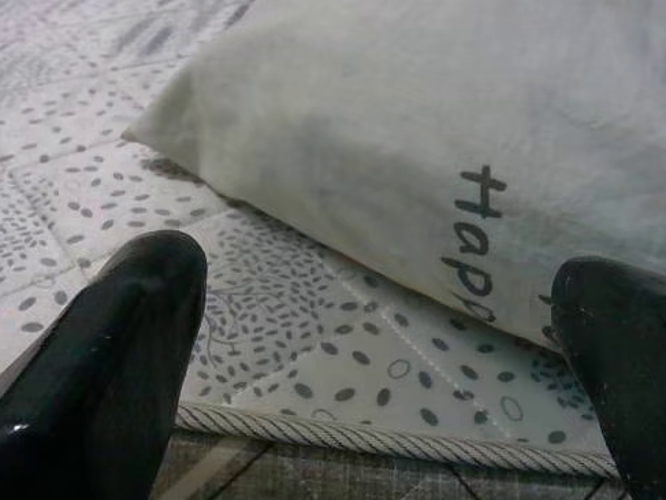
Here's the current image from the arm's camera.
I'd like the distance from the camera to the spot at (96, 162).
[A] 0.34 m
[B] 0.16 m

A

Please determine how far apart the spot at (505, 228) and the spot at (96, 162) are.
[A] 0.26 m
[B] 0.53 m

A

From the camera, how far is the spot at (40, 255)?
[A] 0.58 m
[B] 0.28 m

B

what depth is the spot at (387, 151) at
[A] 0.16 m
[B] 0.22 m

B

